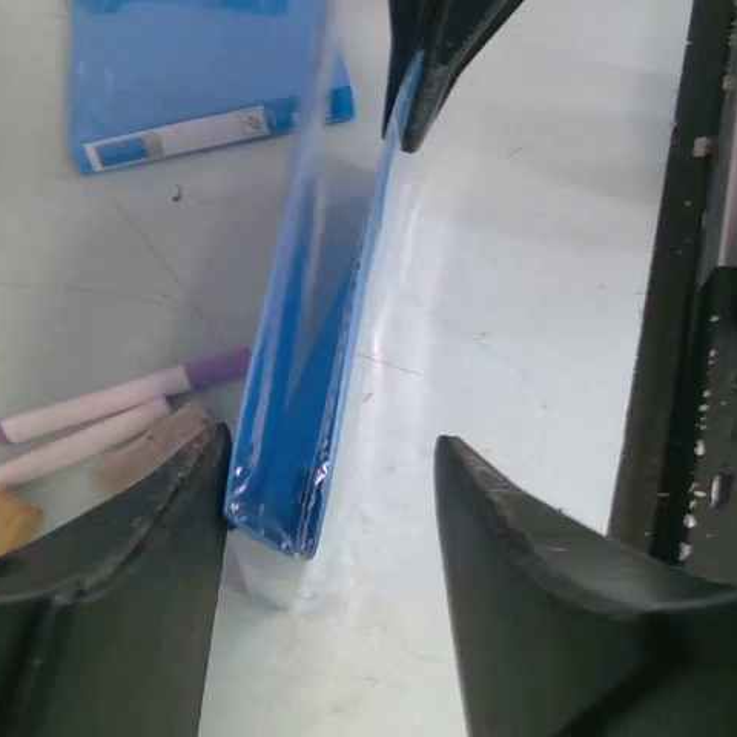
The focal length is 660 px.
To slide the small brown block seen at column 135, row 456 toward the centre of the photo, which side of it should I push, left or right?

left

After rotating the image 180 degrees, would the small brown block seen at column 135, row 456 be shown higher than the blue plastic folder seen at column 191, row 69?

yes

Were the photo printed and hung upside down on a wall, which of the small brown block seen at column 135, row 456 or the blue plastic folder would be seen nearer the ceiling?

the small brown block

If you were moving the blue plastic folder instead, would you move it right or left, as the camera sees it, to put it dead centre?

right

If the arm jogs its gripper a bit to the left in the camera image, does that move it toward or away from the blue plastic folder?

toward

